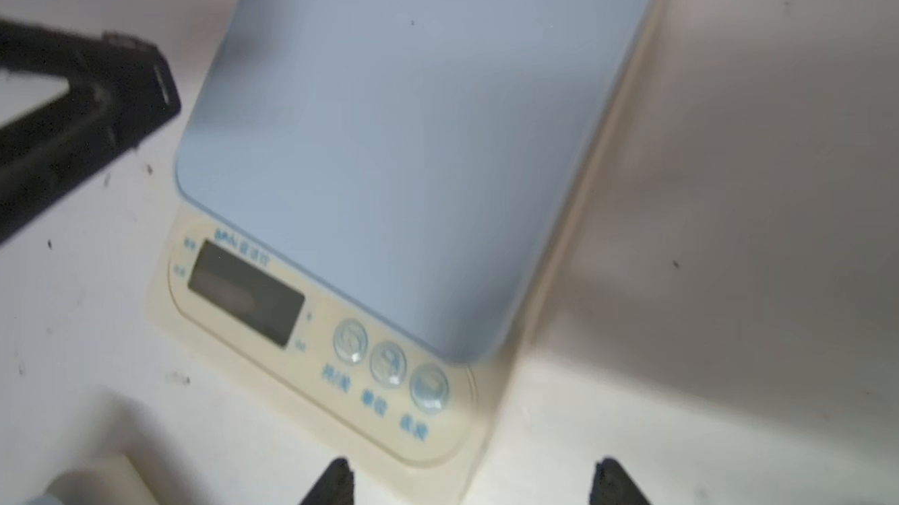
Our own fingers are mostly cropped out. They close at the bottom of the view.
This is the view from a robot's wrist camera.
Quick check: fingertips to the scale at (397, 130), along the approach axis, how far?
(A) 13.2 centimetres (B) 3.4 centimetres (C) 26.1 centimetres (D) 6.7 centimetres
D
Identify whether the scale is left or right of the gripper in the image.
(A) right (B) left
B
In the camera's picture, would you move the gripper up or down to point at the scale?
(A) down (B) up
B
